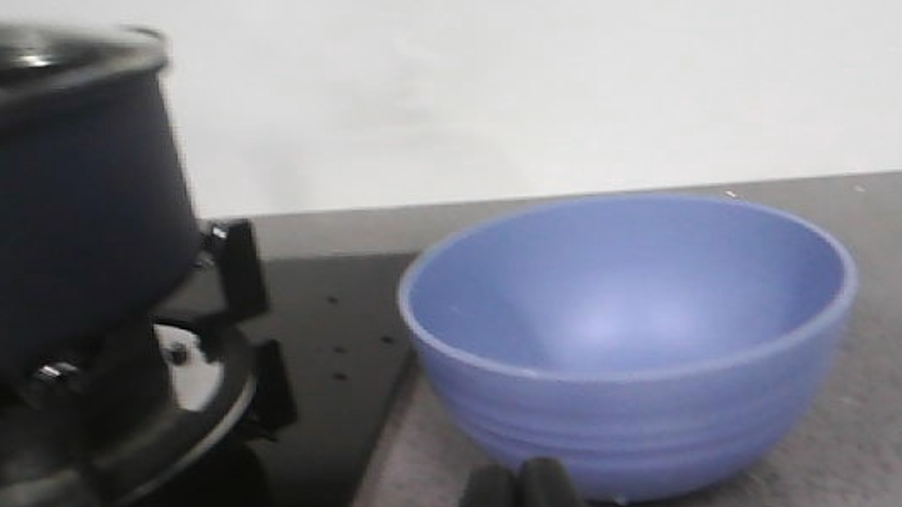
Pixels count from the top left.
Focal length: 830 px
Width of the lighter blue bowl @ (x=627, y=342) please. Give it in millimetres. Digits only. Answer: 119
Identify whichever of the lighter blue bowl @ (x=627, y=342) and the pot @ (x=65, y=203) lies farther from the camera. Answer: lighter blue bowl
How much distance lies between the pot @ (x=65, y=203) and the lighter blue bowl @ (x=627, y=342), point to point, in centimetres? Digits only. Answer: 21.0
